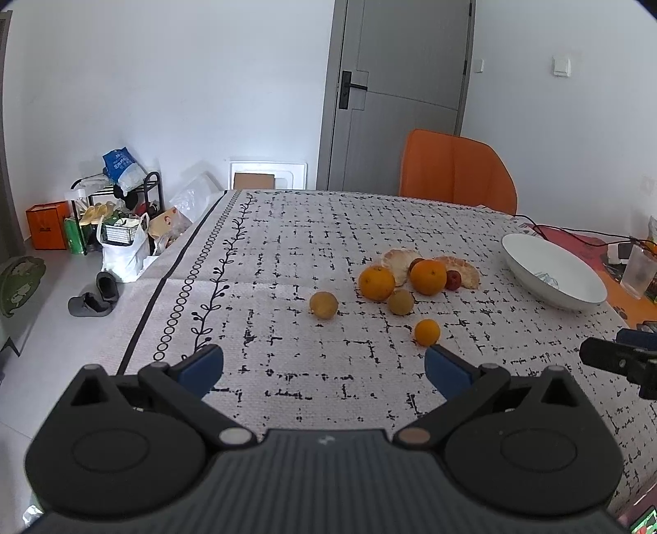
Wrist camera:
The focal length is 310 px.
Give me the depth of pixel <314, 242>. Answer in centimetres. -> Looks like 41.8 centimetres.
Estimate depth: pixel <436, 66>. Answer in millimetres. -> Estimated at 1464 millimetres.
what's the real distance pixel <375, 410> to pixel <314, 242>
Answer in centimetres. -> Estimated: 26.0 centimetres.
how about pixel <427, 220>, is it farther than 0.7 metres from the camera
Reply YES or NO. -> NO
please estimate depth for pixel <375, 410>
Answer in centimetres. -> Pixel <375, 410> sits about 20.9 centimetres away.
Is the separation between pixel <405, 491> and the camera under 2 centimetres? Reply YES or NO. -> NO
